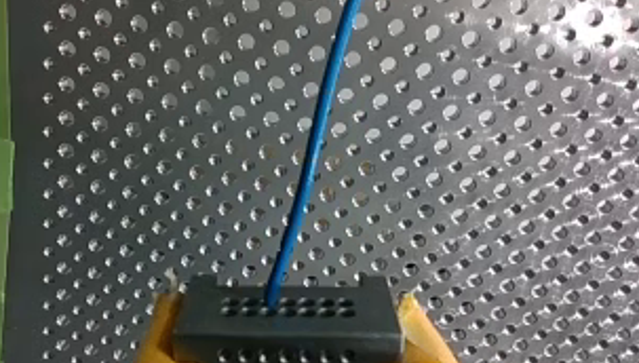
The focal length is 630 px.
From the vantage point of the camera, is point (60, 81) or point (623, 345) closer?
point (60, 81)

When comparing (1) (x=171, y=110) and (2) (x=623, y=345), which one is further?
(2) (x=623, y=345)

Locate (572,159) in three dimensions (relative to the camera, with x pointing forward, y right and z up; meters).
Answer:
(0.376, 0.144, 0.012)

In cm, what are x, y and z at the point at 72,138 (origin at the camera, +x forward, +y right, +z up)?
(37.5, -14.8, 2.6)

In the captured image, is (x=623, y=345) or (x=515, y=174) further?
(x=623, y=345)

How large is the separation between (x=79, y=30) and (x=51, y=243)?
13.6cm

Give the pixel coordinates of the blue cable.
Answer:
(315, 134)

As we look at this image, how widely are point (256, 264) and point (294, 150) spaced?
79mm

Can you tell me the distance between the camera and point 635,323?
41.0 cm

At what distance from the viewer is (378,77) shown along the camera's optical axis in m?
0.36

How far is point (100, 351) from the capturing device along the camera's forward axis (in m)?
0.42

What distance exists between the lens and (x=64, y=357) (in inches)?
16.71

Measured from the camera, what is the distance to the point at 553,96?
1.197 ft

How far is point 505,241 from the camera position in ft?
1.30

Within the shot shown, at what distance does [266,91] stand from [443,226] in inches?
5.28

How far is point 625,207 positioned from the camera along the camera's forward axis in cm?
38.5

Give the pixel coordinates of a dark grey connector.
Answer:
(287,315)

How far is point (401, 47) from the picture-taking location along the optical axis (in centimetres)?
35.7

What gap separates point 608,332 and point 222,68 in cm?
29.1
